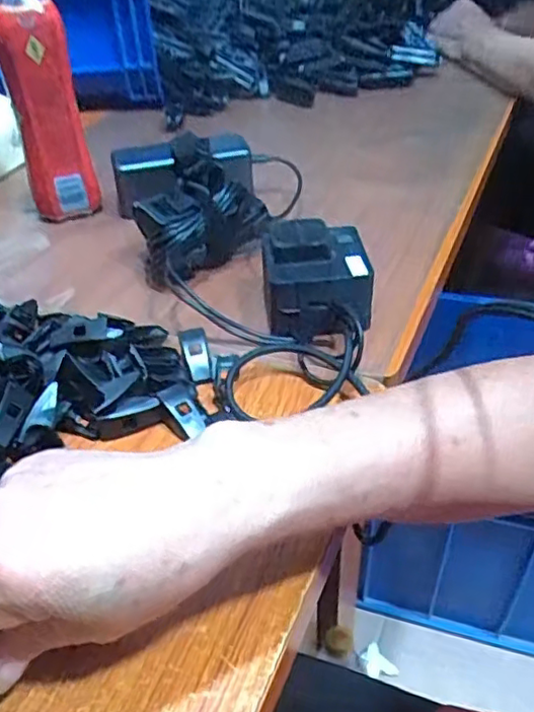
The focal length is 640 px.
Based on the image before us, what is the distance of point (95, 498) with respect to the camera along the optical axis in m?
0.235

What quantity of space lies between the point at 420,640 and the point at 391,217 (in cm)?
60.6

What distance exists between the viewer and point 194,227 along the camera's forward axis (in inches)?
20.55

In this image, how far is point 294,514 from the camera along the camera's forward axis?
0.790ft

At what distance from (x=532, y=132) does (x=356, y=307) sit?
60.1cm

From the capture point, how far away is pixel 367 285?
441 millimetres

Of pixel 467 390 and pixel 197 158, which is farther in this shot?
pixel 197 158

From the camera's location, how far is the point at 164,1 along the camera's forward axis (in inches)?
40.43

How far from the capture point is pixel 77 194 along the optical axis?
0.627m

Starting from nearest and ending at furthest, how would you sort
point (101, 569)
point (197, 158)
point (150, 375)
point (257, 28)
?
point (101, 569), point (150, 375), point (197, 158), point (257, 28)

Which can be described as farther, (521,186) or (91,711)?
(521,186)

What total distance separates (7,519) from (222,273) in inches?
13.57

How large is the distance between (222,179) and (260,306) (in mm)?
108

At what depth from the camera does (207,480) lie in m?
0.239

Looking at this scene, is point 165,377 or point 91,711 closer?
point 91,711

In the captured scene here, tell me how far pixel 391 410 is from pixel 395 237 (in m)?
0.364

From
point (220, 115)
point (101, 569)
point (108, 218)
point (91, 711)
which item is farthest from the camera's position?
point (220, 115)

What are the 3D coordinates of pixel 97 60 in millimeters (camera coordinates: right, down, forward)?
(-230, -396, 913)

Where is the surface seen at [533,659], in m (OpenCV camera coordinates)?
(0.371, 0.422, 0.859)

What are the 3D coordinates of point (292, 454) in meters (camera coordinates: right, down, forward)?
(0.010, 0.040, 0.254)

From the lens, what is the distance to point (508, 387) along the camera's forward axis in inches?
11.68

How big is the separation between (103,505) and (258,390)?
0.193m

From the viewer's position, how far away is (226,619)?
0.936ft
